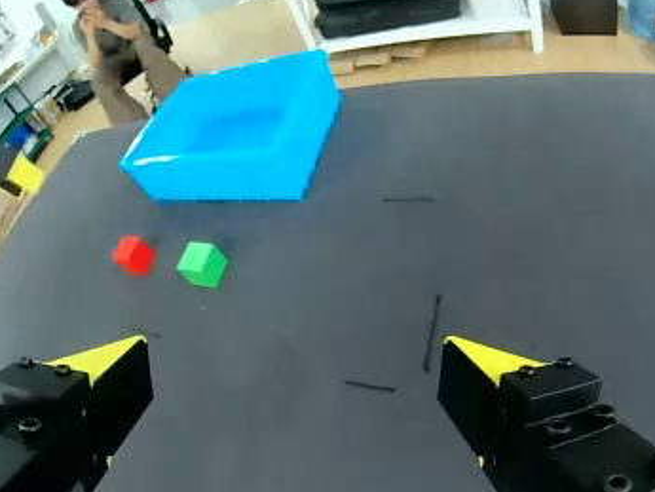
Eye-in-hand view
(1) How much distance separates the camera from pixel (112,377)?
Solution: ~8.7 centimetres
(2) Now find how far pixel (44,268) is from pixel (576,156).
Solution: ~68.0 centimetres
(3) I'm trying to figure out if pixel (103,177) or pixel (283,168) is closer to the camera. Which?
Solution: pixel (283,168)
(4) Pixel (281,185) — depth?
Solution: ~37.6 centimetres
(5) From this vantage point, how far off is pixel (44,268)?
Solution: ~49.3 centimetres
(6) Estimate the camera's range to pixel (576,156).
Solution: ~30.3 centimetres
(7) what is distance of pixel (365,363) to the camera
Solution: ~27.5 centimetres
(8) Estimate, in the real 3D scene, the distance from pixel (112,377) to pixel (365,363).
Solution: ~21.0 centimetres
